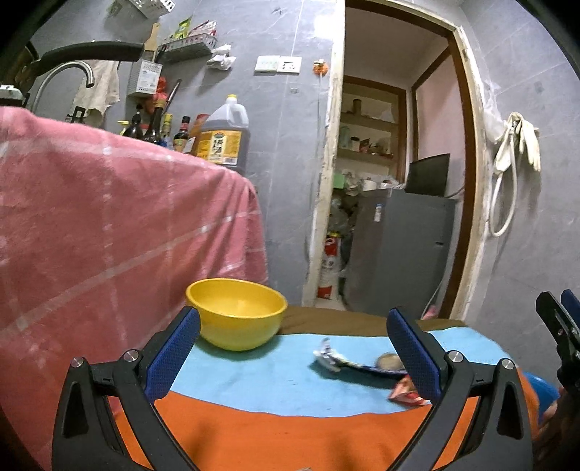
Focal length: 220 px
1. Compute the depth of the spot at pixel (315,252) in camera coordinates. Use m. Roughly is fine.
About 0.76 m from the camera.
2. Estimate the camera's range to the spot at pixel (444,281). Use m. Roughly is fine.
Depth: 1.07 m.
3. The spot at pixel (417,261) vs the spot at pixel (126,98), which is nearer the lens?
That's the spot at pixel (126,98).
4. Let me check the distance from the spot at pixel (417,261) to the spot at pixel (444,281). Use m. Roughly is fine.
Around 0.23 m, point to point.
5. Which one is deeper in the image, the spot at pixel (414,323) or the spot at pixel (402,240)?
My answer is the spot at pixel (402,240).
6. How far is the spot at pixel (285,123) from me, looking through this camera? Use m. Roughly is fine.
Looks like 0.69 m.
